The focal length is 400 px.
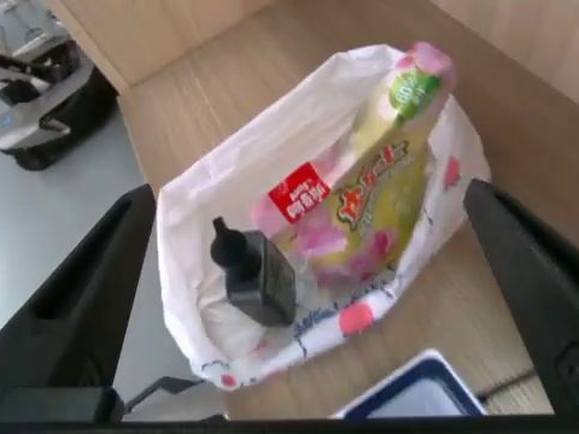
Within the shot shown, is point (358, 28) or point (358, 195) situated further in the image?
point (358, 28)

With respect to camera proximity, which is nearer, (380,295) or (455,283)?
(380,295)

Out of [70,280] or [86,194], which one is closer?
[70,280]

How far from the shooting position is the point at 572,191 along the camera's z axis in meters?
0.415

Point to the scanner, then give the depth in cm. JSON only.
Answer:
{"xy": [417, 389], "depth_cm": 29.7}

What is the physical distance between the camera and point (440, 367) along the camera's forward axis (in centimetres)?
30.2

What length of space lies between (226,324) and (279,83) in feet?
1.193

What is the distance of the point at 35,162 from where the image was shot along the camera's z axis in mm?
1626

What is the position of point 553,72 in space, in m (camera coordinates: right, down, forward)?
(0.289, -0.159, 0.437)

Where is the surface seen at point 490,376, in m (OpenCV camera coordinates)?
(0.176, 0.140, 0.347)

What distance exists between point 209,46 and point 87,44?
190 mm

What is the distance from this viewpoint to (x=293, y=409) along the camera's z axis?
1.215 feet

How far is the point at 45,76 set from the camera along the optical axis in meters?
1.630

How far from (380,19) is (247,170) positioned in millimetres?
373

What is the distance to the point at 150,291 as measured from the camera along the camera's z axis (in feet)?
4.335

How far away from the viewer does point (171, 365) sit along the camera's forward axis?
1.186 meters

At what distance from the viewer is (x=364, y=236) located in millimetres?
326

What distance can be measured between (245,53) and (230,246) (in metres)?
0.442
